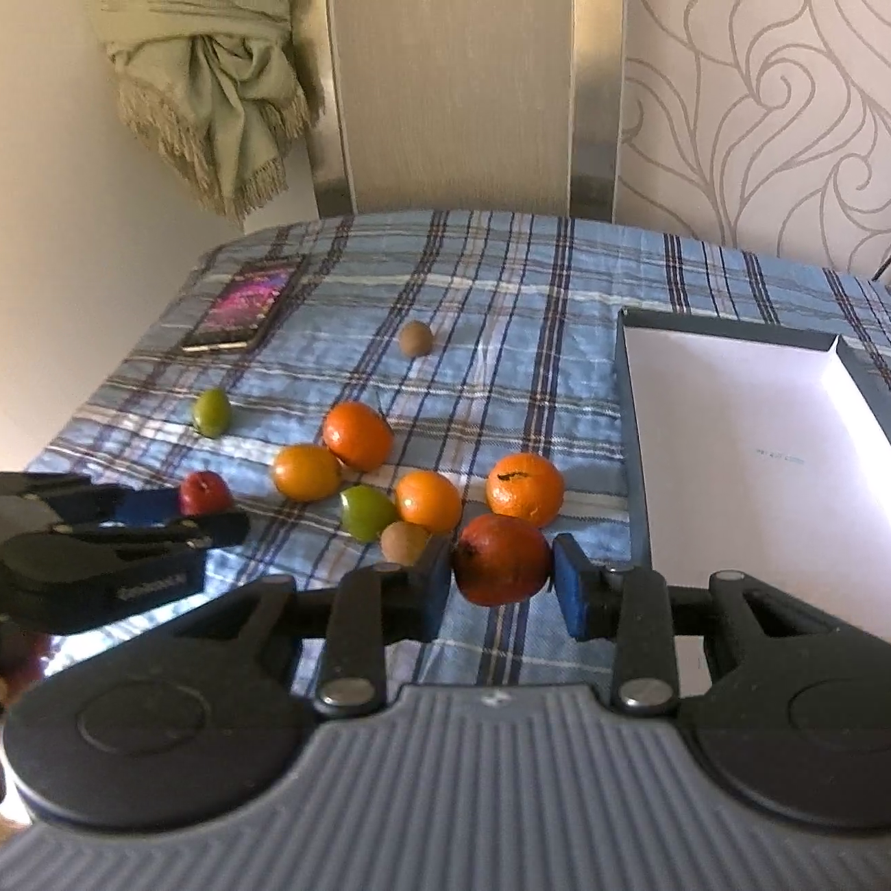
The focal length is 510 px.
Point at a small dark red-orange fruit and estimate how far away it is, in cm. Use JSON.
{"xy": [499, 558], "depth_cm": 13.0}
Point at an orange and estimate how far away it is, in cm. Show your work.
Location: (526, 486)
Endpoints: (488, 475), (563, 499)
Size in the image = √((563 - 488)² + (499 - 475)²) = 79 px
Real size ≈ 3.7 cm
Distance from the camera = focal length · real size / size in the image = 510 · 3.7 / 79 = 23.9 cm
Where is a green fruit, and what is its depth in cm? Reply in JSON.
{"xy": [370, 512], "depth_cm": 23.3}
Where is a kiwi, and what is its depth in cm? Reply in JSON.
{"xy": [404, 539], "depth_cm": 22.0}
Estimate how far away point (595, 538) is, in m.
0.242
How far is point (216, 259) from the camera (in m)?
0.523
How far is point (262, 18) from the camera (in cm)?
38.7
